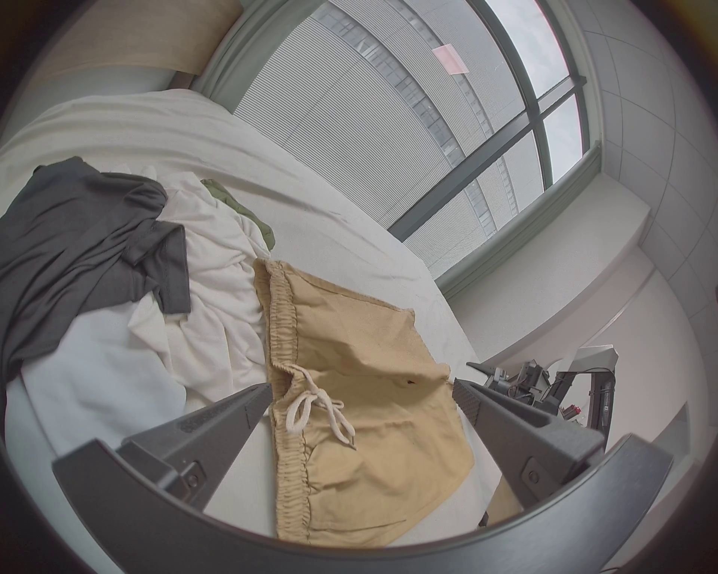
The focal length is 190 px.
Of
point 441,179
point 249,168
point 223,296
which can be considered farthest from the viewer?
point 441,179

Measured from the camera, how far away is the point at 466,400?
7.9 centimetres

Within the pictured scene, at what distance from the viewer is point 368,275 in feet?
1.801

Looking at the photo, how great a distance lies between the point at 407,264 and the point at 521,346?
182.5cm

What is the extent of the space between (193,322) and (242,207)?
0.708ft

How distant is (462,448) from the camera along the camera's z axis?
0.324 metres

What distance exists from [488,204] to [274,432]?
190.2 cm

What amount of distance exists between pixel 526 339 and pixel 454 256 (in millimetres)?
1147

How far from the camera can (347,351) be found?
8.53 inches

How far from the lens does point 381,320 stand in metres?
0.439

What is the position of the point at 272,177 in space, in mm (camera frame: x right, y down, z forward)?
(-243, -313, 477)

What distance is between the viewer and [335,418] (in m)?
0.194

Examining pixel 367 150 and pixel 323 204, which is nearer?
pixel 323 204

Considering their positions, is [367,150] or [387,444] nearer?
[387,444]

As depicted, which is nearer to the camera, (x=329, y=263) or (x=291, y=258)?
(x=291, y=258)

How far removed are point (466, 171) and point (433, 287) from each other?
0.881 meters

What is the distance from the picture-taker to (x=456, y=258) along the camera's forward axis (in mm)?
1750

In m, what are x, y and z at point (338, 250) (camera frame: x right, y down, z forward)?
(-0.051, -0.097, 0.506)

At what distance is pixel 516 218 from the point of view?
1.440 m

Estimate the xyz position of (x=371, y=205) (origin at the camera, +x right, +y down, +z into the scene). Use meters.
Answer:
(0.097, -0.583, 1.310)

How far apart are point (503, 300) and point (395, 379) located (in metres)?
1.961

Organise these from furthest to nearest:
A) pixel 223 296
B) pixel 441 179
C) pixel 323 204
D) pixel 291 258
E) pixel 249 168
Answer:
pixel 441 179, pixel 323 204, pixel 249 168, pixel 291 258, pixel 223 296

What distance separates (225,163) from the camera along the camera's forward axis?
34.1cm
